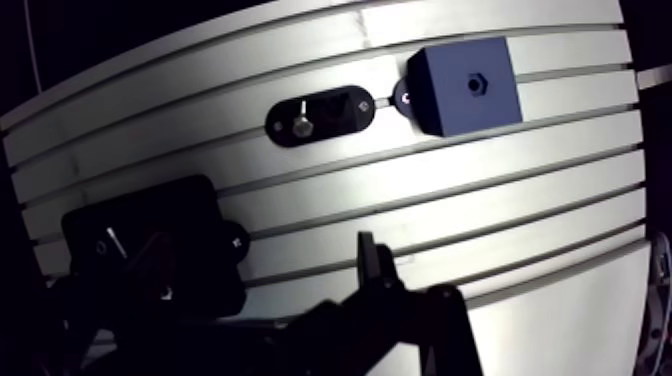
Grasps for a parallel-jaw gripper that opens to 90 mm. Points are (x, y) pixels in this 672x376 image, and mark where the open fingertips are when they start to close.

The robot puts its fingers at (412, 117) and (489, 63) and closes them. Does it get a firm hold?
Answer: No

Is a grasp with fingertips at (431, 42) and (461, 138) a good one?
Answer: Yes

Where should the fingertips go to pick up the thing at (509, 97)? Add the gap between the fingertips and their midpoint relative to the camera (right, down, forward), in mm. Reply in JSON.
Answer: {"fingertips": [[440, 40], [462, 139]], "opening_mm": 90, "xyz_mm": [106, -96, 315]}

